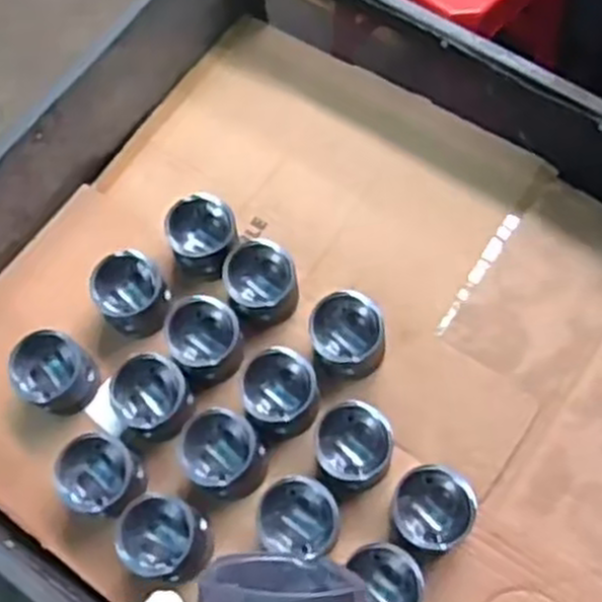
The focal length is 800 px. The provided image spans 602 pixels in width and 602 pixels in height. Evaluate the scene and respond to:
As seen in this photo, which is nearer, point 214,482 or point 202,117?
point 214,482

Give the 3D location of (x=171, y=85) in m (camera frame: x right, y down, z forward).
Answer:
(-0.178, -0.297, 1.115)

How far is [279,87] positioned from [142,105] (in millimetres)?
188

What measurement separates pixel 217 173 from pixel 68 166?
0.192 m

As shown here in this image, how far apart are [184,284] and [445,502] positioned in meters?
0.417

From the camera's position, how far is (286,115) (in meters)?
1.108

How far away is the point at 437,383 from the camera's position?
3.033 feet

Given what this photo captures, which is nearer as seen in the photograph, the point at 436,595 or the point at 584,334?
the point at 436,595

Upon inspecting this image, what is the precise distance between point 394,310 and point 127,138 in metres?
0.426

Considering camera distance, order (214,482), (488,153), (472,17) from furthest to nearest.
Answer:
1. (472,17)
2. (488,153)
3. (214,482)

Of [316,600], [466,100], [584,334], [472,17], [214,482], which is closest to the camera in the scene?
[316,600]

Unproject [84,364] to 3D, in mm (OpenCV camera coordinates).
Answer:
(-250, 73, 930)

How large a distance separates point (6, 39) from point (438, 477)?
157.1 centimetres

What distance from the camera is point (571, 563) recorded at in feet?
2.842

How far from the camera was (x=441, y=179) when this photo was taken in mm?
1069

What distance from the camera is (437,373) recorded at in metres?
0.927

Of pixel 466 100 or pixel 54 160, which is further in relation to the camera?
pixel 466 100

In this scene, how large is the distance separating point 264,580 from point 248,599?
0.200 ft

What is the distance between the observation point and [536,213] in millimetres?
1020

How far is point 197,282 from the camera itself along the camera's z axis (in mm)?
1010

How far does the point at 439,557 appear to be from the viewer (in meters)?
0.868

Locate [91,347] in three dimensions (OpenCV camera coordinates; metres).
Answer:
(-0.263, 0.058, 1.011)

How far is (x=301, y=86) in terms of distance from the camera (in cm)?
111.6
